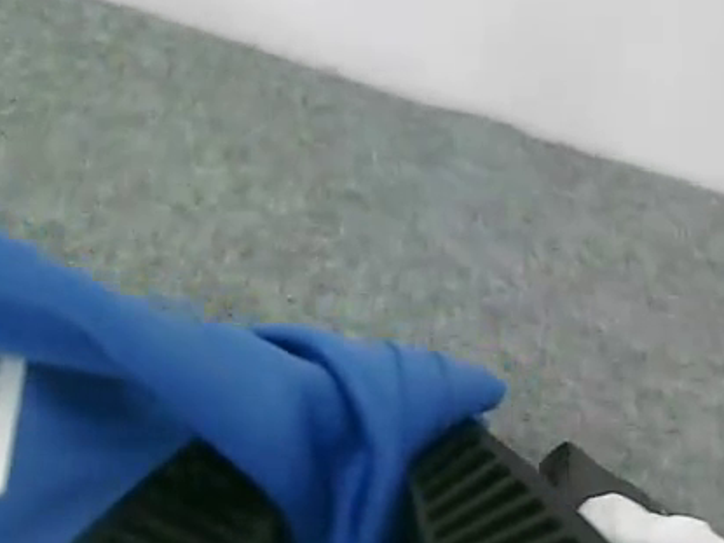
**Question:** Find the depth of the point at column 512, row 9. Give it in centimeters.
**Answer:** Close to 43.8 centimeters.

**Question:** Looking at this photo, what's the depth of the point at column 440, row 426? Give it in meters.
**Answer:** Its depth is about 0.113 meters.

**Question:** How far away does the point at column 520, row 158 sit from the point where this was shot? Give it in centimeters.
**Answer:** Roughly 45.3 centimeters from the viewpoint.

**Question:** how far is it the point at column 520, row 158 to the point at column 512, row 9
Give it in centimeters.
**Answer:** The distance is about 8.4 centimeters.

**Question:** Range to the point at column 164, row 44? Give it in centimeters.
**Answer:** That's 44.3 centimeters.

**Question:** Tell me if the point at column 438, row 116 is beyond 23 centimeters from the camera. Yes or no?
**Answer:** yes

